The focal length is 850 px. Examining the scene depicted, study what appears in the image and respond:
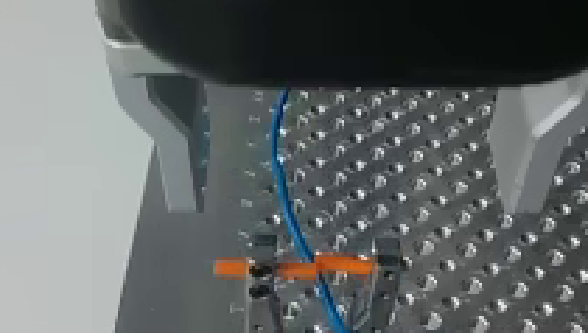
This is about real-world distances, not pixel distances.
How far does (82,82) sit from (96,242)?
0.424 feet

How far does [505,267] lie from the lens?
1.268 ft

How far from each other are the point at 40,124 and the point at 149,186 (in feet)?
0.315

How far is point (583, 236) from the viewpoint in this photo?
40.3 cm

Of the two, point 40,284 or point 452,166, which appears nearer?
point 40,284

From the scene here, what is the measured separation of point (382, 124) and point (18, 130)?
197 mm

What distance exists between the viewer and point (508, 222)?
40.8 centimetres

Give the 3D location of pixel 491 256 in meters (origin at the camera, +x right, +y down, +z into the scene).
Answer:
(0.090, 0.041, 0.390)

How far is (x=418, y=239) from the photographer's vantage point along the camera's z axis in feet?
1.295

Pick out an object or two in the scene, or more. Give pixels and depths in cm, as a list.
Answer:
- clip (264, 312): 18.1 cm

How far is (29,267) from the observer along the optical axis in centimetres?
39.1

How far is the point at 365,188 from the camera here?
1.359ft

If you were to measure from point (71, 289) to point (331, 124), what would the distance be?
0.156m

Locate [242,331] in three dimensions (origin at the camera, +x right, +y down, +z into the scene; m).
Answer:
(-0.021, 0.068, 0.352)

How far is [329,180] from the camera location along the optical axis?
1.380ft

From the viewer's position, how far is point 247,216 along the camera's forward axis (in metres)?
0.396
